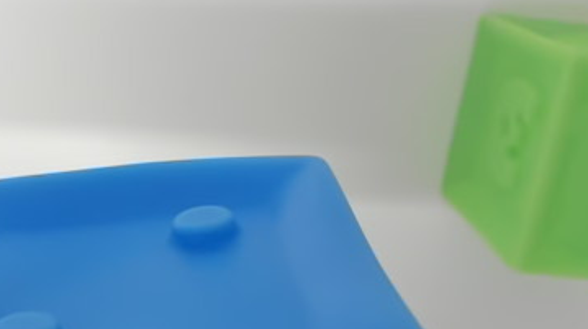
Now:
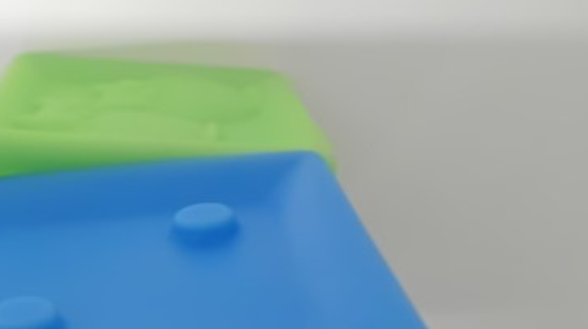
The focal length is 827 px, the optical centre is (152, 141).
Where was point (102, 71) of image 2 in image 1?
[556, 25]
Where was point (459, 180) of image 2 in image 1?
out of view
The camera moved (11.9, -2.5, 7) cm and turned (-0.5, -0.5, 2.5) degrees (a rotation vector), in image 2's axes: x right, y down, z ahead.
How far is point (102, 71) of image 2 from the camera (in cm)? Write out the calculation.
Match in image 1: (556, 25)
Lens distortion: small
Corrected for the turn = (556, 25) rotated by (0.5, 0.5, -2.5) degrees = (560, -1)
Disparity in x = 560 − 102 = 458 px
Pixels from centre = 560 − 152 = 408 px
Depth = (focal length × move right − pixels from centre × move ahead) / disparity = (827 × 11.9 − 408 × 7) / 458 = (9841.3 − 2856) / 458 = 6985.3 / 458 = 15.3 cm
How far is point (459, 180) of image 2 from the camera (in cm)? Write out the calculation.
Match in image 1: out of view, so can't triangulate
Estimated depth ≈ 16.7 cm
